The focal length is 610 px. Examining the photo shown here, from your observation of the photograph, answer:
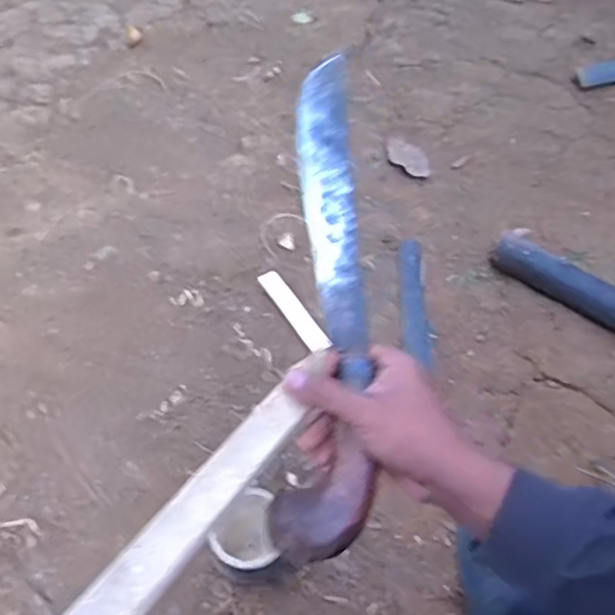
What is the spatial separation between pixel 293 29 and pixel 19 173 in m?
0.67

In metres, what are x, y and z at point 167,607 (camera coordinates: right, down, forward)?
(-0.162, 0.349, 0.712)

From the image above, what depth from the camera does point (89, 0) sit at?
1383mm

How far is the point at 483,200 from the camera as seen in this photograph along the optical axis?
41.30 inches

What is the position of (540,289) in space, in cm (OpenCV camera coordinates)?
(35.1, -2.7, 92.1)

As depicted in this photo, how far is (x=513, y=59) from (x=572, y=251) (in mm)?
467

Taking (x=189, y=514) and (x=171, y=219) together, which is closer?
(x=189, y=514)

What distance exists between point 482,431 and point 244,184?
0.57m

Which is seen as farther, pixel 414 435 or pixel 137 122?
pixel 137 122

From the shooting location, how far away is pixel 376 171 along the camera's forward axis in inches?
43.14

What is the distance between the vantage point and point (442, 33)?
126.0 centimetres

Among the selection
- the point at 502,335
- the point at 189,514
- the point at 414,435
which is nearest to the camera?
the point at 189,514

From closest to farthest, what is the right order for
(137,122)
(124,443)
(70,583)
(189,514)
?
(189,514)
(70,583)
(124,443)
(137,122)

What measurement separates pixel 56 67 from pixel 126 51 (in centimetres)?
14.5

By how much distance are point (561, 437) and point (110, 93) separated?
100.5 cm

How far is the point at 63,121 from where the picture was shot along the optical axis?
1143 millimetres

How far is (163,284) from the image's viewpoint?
0.95 m

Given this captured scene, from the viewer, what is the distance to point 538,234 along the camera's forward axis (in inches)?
39.60

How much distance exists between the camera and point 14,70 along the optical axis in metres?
1.23

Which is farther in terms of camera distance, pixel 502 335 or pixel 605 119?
pixel 605 119

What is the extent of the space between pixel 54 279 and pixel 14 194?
0.679ft

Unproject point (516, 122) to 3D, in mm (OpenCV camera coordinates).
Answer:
(391, -345, 1142)

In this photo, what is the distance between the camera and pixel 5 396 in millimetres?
850
